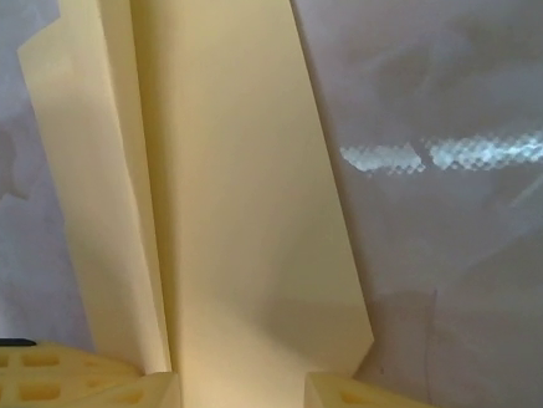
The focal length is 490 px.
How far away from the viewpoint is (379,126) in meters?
0.086

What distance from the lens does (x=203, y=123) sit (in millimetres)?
108

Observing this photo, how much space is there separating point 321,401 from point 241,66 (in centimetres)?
6.5

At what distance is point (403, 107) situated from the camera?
8.3 cm

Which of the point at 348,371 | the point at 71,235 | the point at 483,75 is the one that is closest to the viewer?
the point at 483,75

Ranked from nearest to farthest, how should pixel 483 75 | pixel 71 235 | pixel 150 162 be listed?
pixel 483 75
pixel 150 162
pixel 71 235

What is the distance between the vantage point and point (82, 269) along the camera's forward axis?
0.479 ft

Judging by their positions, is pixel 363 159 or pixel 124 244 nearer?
pixel 363 159

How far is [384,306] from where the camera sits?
0.295ft

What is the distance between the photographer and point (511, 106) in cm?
7.4

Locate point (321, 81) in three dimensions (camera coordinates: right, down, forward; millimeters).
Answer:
(9, -22, 91)

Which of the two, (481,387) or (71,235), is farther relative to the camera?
(71,235)

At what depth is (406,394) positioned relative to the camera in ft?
0.295

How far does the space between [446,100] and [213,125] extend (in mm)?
49

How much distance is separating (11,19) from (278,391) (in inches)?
5.41

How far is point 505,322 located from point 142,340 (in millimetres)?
92

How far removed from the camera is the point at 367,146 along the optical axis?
8.7 centimetres

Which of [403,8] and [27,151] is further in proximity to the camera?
[27,151]

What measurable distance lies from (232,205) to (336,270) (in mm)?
27

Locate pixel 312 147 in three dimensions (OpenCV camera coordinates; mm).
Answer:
(8, -11, 94)

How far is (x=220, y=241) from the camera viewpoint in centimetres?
11.1

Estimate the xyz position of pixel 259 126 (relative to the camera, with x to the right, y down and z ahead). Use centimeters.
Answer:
(-0.3, -1.6, 10.0)

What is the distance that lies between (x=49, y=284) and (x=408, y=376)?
12.3 centimetres
